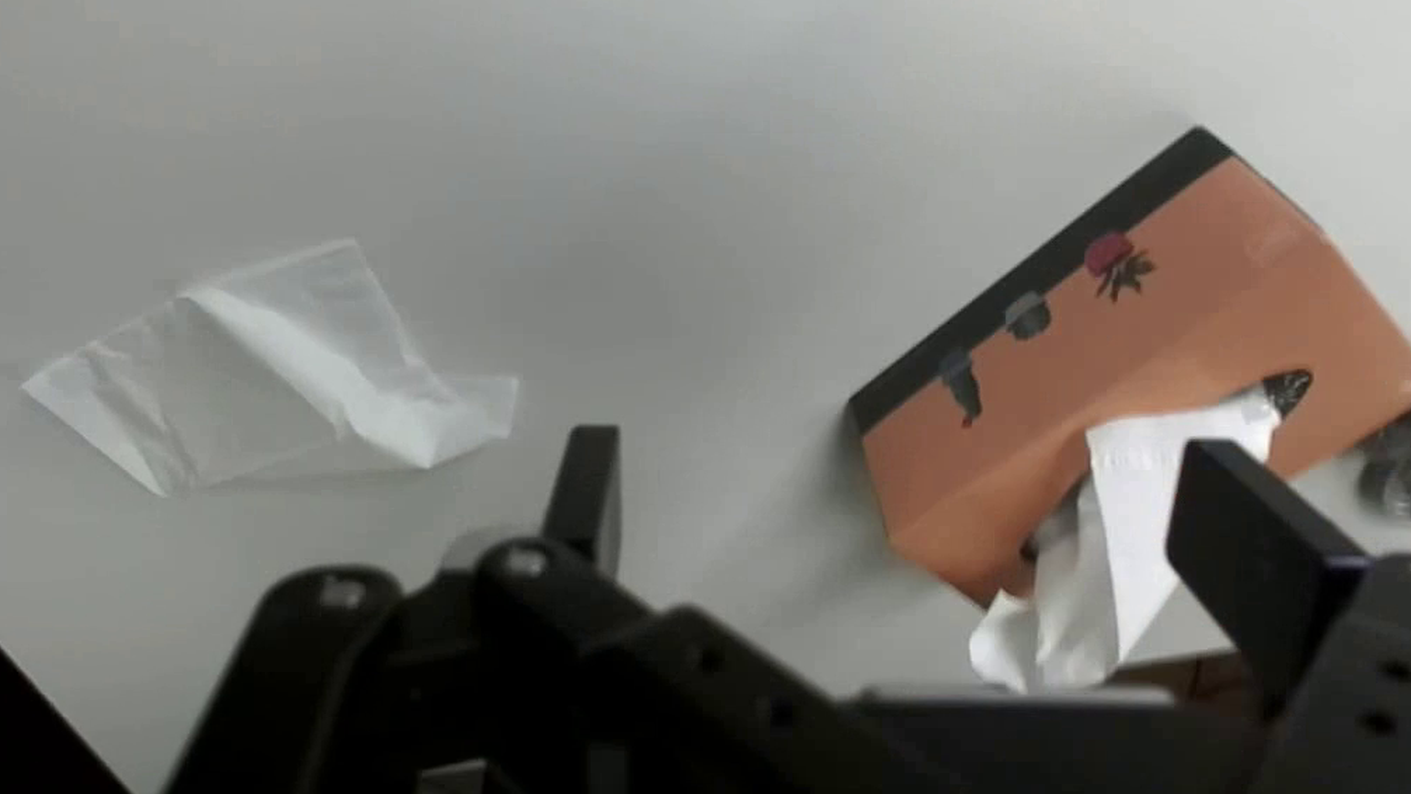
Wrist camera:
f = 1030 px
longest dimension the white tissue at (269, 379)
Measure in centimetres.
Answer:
about 21.9 centimetres
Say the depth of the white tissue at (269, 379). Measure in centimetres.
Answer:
about 56.9 centimetres
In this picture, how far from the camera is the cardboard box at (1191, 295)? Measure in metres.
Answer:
about 0.449 metres
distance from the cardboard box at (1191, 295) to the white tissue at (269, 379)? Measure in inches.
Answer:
about 18.5 inches
